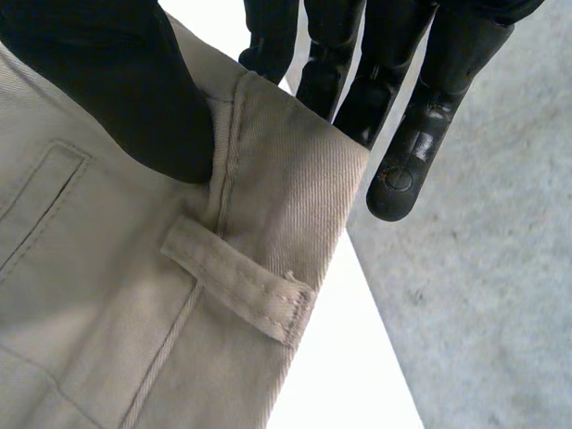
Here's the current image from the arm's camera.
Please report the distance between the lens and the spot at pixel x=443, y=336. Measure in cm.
Estimated at 59.6 centimetres.
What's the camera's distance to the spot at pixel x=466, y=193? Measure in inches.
About 23.3 inches from the camera.
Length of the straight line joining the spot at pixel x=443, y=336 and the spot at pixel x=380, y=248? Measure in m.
Close to 0.174 metres.
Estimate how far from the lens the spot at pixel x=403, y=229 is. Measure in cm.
63.8 centimetres or so.
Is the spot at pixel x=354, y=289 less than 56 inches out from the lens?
yes
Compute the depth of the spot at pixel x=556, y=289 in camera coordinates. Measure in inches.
The spot at pixel x=556, y=289 sits about 20.6 inches away.
